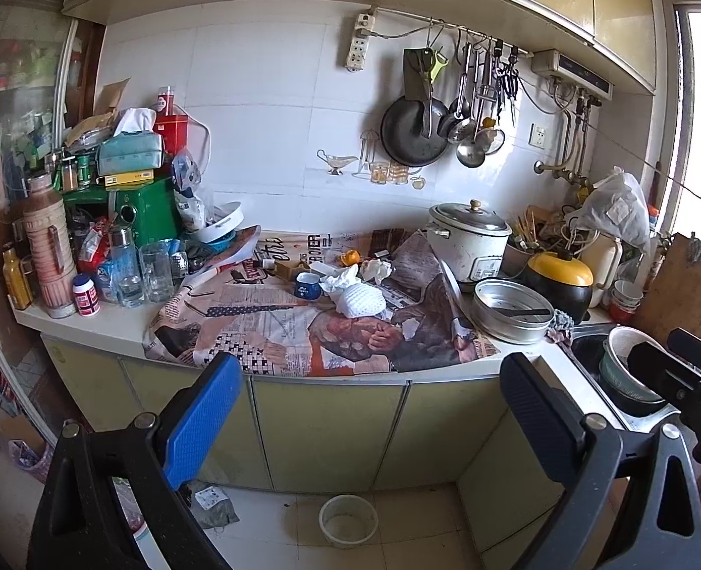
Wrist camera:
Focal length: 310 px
What's the length of the vector from the spot at pixel column 412, row 469 to the small blue cup near column 305, row 287 in centimetres? Answer 'skip' if you can't see it.
=> 67.6
Let me know the depth of the yellow lid near column 562, row 274. (in centimetres)
Answer 'skip' if you can't see it.
=> 72.1
Any crumpled white tissue in view? True or false?
=> True.
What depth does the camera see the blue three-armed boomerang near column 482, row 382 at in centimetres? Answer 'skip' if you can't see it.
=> skip
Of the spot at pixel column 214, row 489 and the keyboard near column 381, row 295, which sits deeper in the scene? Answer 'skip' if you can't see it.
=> skip
